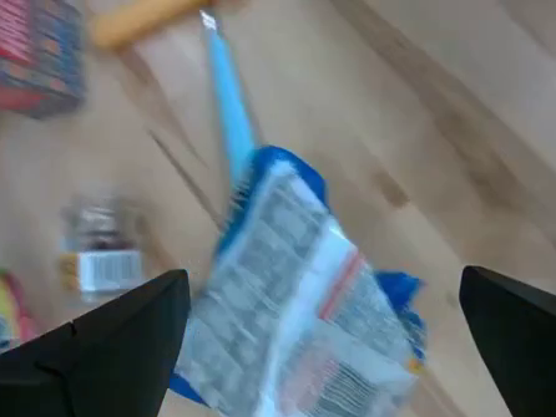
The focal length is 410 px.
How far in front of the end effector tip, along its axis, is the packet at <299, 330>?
~26 millimeters
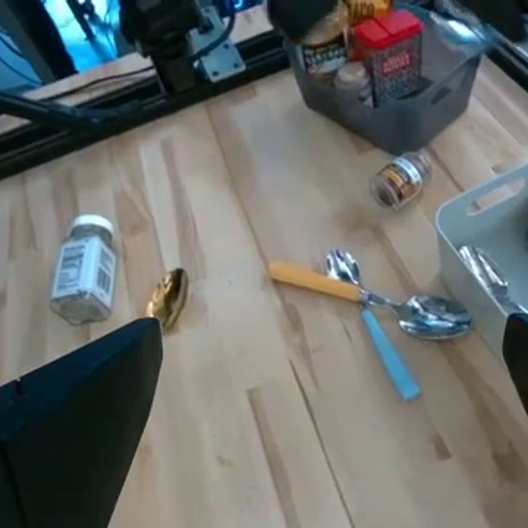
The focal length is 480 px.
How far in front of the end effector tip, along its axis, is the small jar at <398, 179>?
~359 millimeters
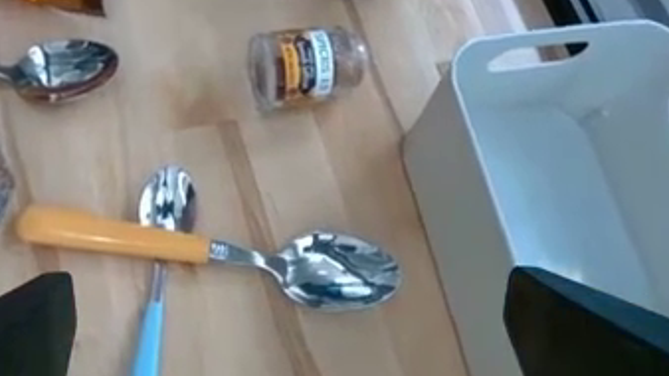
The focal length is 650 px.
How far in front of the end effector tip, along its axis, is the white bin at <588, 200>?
~259 millimeters
